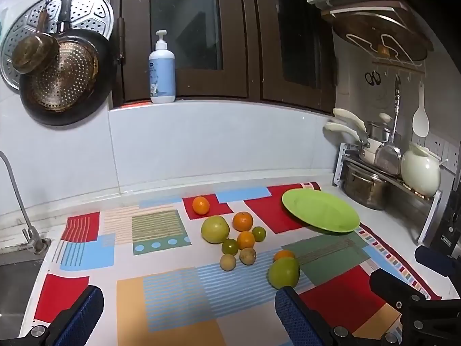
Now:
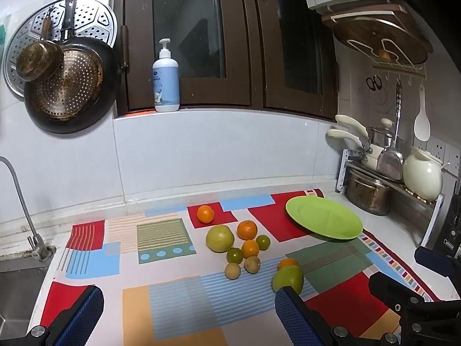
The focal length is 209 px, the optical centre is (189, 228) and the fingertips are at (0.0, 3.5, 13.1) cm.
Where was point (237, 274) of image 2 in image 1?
[232, 266]
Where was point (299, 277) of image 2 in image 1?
[295, 269]
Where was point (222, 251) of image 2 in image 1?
[217, 242]
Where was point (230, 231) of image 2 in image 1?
[225, 222]
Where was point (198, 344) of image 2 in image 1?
[194, 337]
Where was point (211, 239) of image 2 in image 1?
[206, 230]
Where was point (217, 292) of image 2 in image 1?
[212, 284]
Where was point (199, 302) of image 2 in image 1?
[195, 293]
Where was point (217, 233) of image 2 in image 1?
[212, 224]
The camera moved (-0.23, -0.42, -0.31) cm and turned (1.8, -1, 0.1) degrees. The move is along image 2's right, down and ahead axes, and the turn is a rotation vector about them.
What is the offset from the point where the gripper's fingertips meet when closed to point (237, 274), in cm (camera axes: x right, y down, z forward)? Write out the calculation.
Same point in image 1: (232, 266)
Lens distortion: small
Corrected for the turn = (232, 266) rotated by (-1.8, 1, -0.1) degrees = (236, 273)
Shift in x = 236 − 237 = -1 px, too small to triangulate
Estimated depth ≈ 31.6 cm
Right of the camera ≈ 7.4 cm
Down from the camera ≈ 7.3 cm
Offset = (right, down, depth) − fingertips = (7.4, 7.3, 31.6) − (0.0, 3.5, 13.1) = (7.4, 3.8, 18.5) cm
Is that point where the fingertips would close? no
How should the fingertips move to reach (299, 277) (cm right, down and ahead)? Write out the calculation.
Same point in image 1: (295, 269)
Lens distortion: too large to triangulate
Estimated depth ≈ 25.9 cm
Right of the camera ≈ 15.4 cm
Down from the camera ≈ 7.0 cm
Offset = (right, down, depth) − fingertips = (15.4, 7.0, 25.9) − (0.0, 3.5, 13.1) = (15.4, 3.5, 12.8) cm
Is that point where the fingertips would close? no
